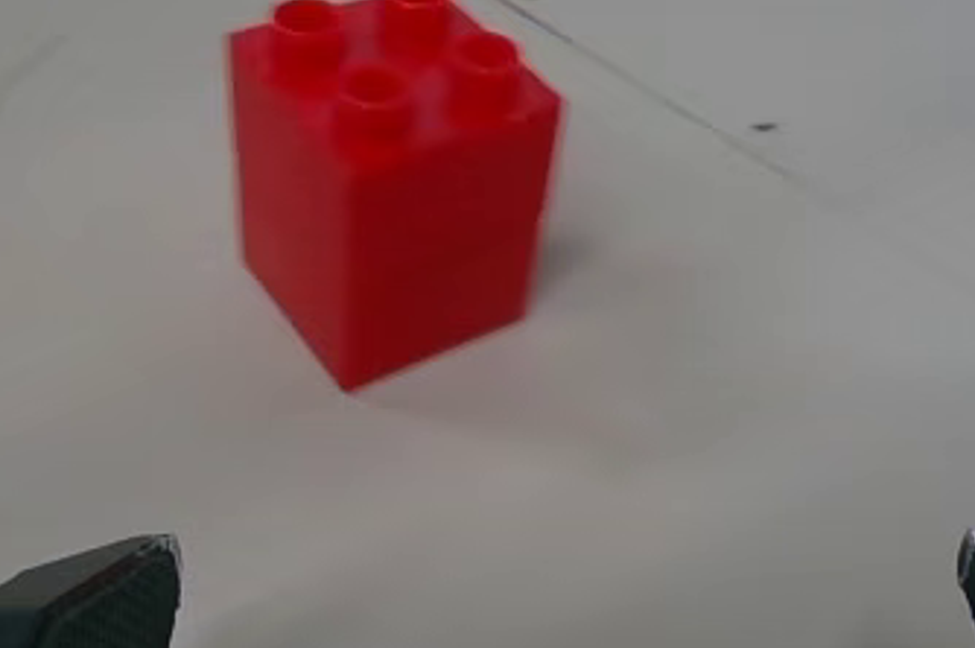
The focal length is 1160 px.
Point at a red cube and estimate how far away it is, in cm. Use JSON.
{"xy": [392, 121], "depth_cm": 12.7}
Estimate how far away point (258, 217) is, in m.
0.152
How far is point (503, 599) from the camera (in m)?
0.133
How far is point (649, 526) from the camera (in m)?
0.141
